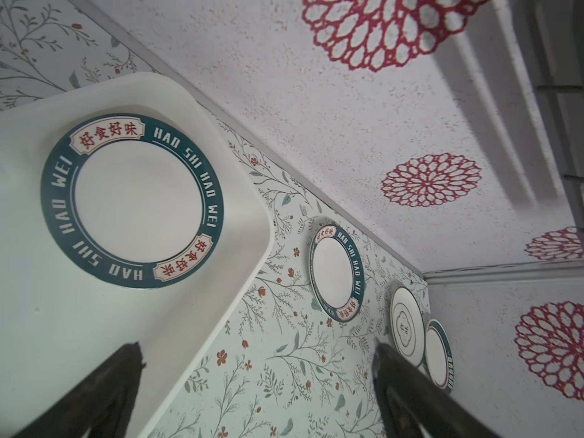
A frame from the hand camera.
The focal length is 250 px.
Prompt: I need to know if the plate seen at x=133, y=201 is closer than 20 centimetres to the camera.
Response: No.

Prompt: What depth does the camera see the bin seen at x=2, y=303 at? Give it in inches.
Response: 7 inches.

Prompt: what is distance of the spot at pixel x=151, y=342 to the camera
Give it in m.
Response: 0.25 metres.

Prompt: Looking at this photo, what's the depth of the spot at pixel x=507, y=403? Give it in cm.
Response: 71 centimetres.

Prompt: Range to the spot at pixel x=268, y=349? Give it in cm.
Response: 37 centimetres.

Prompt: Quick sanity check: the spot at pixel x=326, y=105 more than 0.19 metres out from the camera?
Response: Yes.

